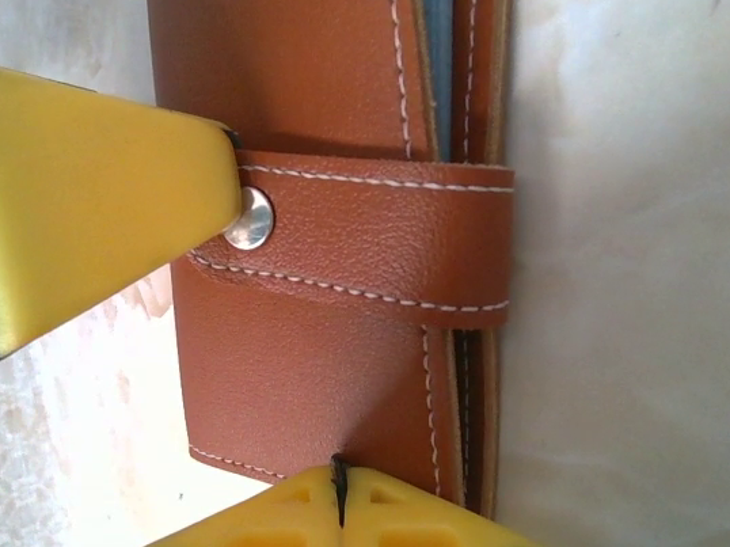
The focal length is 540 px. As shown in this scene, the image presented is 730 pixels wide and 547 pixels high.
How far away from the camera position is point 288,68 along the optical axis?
83mm

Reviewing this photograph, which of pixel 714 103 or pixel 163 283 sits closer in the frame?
pixel 714 103

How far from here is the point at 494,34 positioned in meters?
0.075

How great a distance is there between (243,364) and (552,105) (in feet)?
0.228

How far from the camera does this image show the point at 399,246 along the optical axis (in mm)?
73

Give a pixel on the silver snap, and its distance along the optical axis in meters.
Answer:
(248, 219), 0.084 meters

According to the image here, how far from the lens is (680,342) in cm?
6.6

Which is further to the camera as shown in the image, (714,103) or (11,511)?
(11,511)

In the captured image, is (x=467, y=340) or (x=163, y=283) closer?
(x=467, y=340)

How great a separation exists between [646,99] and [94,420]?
229 millimetres

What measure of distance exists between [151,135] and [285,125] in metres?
0.022

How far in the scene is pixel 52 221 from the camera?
62 mm

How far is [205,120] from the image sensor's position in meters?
0.079

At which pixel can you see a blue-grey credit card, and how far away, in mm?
(441, 59), 76 mm

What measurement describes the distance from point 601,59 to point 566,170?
1.4cm

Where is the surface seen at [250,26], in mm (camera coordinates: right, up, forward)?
(-19, 40, 86)

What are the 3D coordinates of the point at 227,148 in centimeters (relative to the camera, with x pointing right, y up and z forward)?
(-2.1, 1.9, 8.1)

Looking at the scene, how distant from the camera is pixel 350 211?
75 millimetres

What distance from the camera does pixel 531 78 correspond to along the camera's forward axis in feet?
0.250
